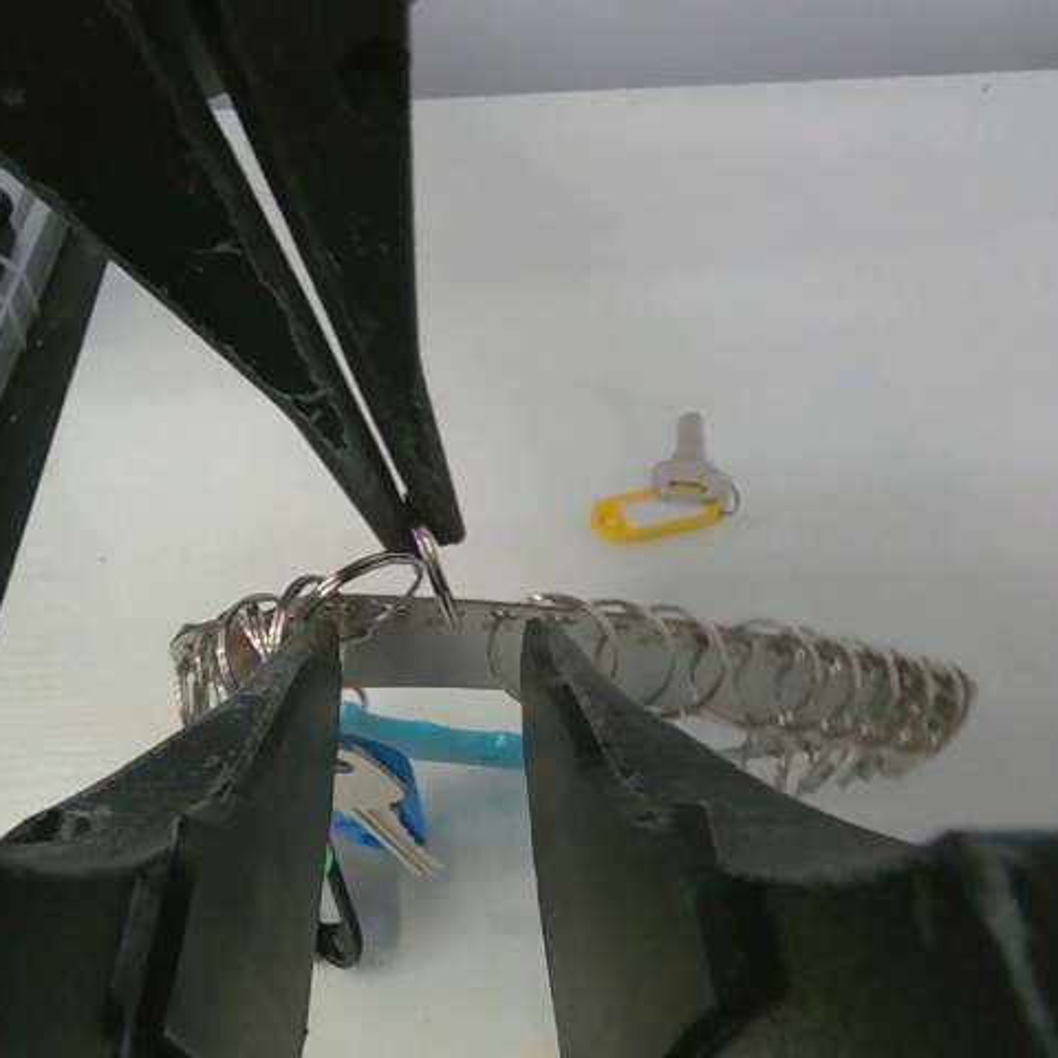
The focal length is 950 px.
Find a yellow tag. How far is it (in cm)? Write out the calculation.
Location: (629, 516)
Edge pixels: (592, 524), (718, 503)
Apparent span = √((718 − 592)² + (524 − 503)²) = 128 px
Actual span ≈ 4.8 cm
Depth = focal length × actual span ÷ apparent span = 950 × 4.8 ÷ 128 = 35.6 cm
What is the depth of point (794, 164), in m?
0.523
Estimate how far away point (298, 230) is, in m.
0.106
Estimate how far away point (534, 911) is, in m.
0.248
